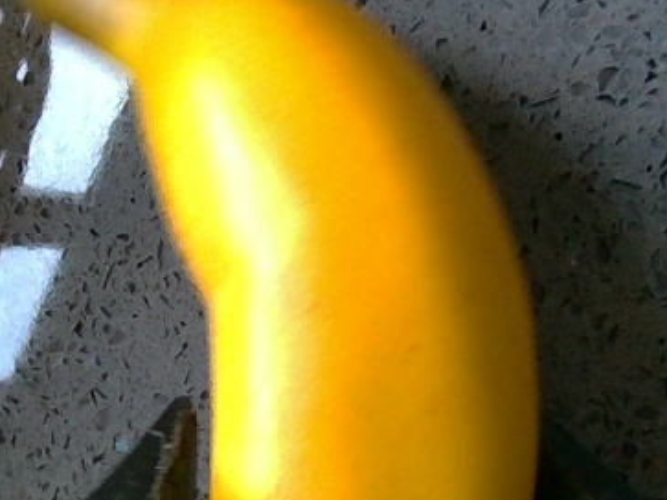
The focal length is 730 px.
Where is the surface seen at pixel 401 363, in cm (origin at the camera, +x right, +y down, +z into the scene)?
(0.6, 1.0, 6.7)

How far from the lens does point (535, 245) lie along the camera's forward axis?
0.100m

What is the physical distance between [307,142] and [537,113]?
0.042 metres

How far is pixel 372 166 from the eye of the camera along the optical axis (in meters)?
0.071

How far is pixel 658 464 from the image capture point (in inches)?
3.75

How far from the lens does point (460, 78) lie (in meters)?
0.103

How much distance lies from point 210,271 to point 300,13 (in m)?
0.029

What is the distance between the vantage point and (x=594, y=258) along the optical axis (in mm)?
98

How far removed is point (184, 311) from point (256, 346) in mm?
46

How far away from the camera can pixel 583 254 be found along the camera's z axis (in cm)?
9.8

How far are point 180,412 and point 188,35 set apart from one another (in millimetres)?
47

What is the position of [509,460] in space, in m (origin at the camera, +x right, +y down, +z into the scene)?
(0.016, 0.020, 0.069)

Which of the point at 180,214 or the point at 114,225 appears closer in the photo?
the point at 180,214

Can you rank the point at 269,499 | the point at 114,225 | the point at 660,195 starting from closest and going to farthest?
the point at 269,499
the point at 660,195
the point at 114,225

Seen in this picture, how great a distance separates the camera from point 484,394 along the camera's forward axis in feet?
0.222

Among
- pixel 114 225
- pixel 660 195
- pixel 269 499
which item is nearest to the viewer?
pixel 269 499

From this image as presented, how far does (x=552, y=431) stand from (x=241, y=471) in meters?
0.042

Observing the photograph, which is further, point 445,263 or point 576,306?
point 576,306

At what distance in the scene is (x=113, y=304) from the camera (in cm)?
11.9

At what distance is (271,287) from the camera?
7.1 centimetres

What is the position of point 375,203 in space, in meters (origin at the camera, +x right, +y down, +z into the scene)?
(0.004, -0.004, 0.070)

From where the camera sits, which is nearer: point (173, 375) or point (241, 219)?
point (241, 219)
